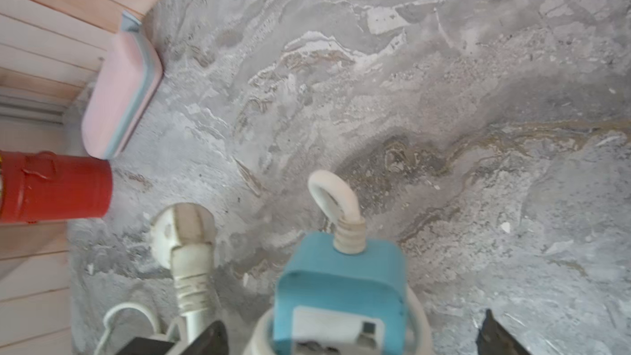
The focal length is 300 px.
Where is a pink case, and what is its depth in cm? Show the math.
Location: (131, 72)
Edge pixels: (99, 158), (144, 37)
Span in the image = sqrt((144 - 99)^2 + (158 - 37)^2) = 129 px
True span ≈ 17.0 cm
Depth = focal length * true span / span in the image = 300 * 17.0 / 129 = 39.5 cm
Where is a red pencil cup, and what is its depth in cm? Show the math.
Location: (54, 188)
Edge pixels: (53, 153), (53, 219)
Span in the image = 219 - 153 = 66 px
True span ≈ 8.7 cm
Depth = focal length * true span / span in the image = 300 * 8.7 / 66 = 39.5 cm
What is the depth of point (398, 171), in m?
0.221
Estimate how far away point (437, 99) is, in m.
0.208
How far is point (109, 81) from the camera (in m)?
0.394
